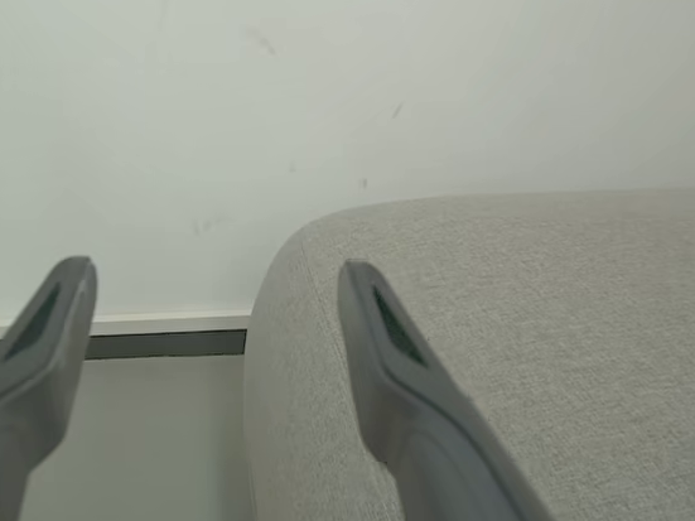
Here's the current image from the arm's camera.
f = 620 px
<question>Where along the depth axis is the seat at (680, 392), counting from the camera (metres)?</question>
<answer>0.320</answer>
<question>Where along the depth axis is the spot at pixel (136, 476), counting from the camera (metres)?</question>
<answer>0.668</answer>
<question>Where along the depth axis is the spot at pixel (503, 401), counting from the camera (metres)?</question>
<answer>0.320</answer>
<question>Where along the depth axis is the spot at pixel (33, 259), counting from the camera (metres)?</question>
<answer>0.724</answer>
<question>Where along the depth axis is the spot at pixel (437, 424), counting from the camera (metres)?</question>
<answer>0.080</answer>
<question>Where along the depth axis is the spot at pixel (328, 97), counting from the camera (metres)?</question>
<answer>0.717</answer>
<question>In terms of distance to the camera, which is greater: the spot at pixel (51, 519) or the spot at pixel (175, 281)?</question>
<answer>spot at pixel (175, 281)</answer>
<question>Distance from the spot at pixel (503, 401) to the seat at (680, 392) (metres)?</question>
<answer>0.080</answer>
